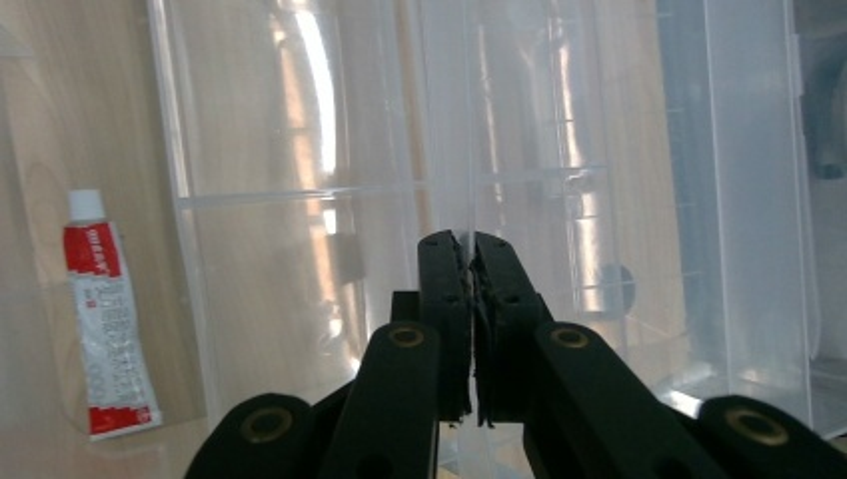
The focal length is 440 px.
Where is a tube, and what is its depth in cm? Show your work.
Pixel: (104, 316)
Edges: (93, 190), (125, 431)
Apparent size = √((125 − 93)² + (431 − 190)²) = 243 px
Actual size ≈ 12.8 cm
Depth = focal length × actual size ÷ apparent size = 440 × 12.8 ÷ 243 = 23.2 cm
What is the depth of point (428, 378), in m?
0.062
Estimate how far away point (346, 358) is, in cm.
29.3
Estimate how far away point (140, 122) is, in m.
0.249
